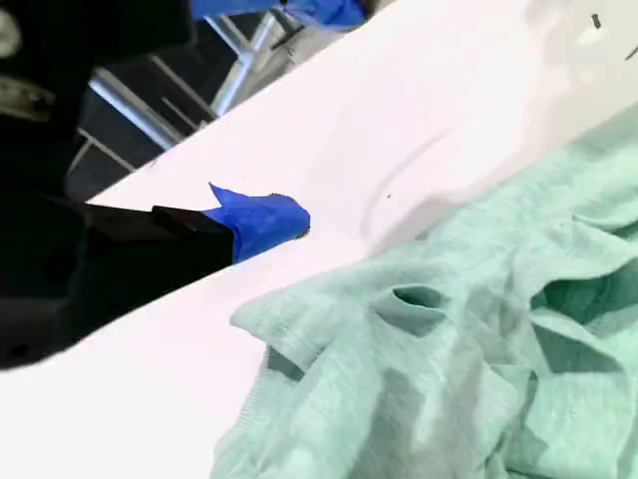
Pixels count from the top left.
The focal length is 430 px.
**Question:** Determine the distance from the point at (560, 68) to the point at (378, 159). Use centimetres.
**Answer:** around 8.4 centimetres

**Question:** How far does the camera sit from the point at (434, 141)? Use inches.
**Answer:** around 7.5 inches

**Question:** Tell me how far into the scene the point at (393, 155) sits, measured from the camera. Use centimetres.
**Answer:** around 20.4 centimetres

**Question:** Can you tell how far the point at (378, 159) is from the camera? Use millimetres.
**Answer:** around 211 millimetres

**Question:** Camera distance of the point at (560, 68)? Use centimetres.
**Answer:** around 16.3 centimetres

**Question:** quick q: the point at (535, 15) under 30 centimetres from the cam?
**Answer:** yes

